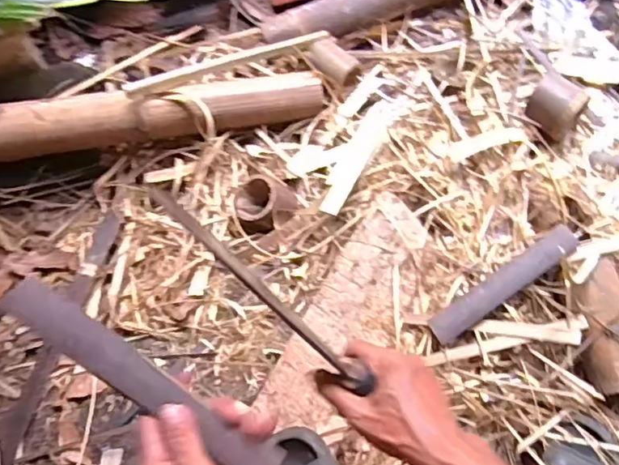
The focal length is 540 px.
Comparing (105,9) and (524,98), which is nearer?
(524,98)

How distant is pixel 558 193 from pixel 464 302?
206mm

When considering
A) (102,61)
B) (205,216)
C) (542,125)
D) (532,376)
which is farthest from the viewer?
(102,61)

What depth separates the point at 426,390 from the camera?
42.1 cm

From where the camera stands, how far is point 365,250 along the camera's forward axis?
749 mm

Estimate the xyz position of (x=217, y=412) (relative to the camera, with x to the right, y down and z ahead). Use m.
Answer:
(-0.066, 0.138, 0.432)

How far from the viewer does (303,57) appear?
0.923m

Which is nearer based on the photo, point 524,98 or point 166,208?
point 524,98

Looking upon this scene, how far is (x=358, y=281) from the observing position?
28.72 inches

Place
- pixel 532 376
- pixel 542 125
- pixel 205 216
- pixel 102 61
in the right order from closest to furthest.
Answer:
pixel 532 376 < pixel 542 125 < pixel 205 216 < pixel 102 61

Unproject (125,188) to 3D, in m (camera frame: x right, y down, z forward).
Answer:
(-0.274, -0.068, 0.917)

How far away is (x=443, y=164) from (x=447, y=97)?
0.134 metres

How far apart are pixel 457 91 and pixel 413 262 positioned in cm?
31.4

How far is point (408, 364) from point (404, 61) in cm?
67.4

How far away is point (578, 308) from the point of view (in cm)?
64.1

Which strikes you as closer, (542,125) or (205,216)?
(542,125)

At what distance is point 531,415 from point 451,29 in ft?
2.290

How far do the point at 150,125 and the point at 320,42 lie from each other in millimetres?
311

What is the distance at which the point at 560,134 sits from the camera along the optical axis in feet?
2.505

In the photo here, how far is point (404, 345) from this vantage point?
68.2 cm

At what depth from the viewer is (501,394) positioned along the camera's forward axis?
642mm

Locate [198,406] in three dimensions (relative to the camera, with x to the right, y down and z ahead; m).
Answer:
(-0.079, 0.131, 0.429)

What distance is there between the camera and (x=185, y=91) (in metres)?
0.894
